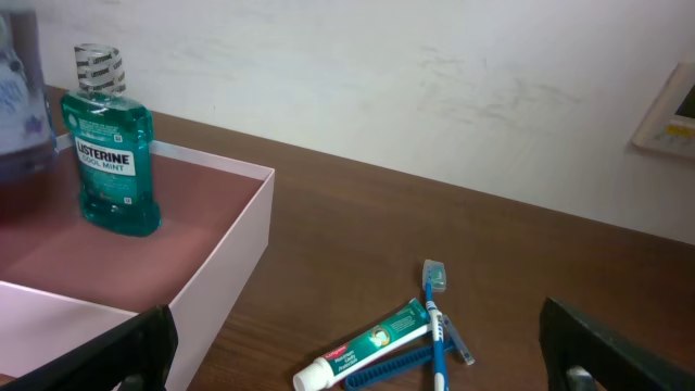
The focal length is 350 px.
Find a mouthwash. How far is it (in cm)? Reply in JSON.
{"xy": [106, 120], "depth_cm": 29.2}
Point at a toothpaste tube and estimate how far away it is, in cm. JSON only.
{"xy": [406, 325], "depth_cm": 30.9}
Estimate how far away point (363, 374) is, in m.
0.26
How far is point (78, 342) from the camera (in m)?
0.19
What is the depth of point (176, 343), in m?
0.10
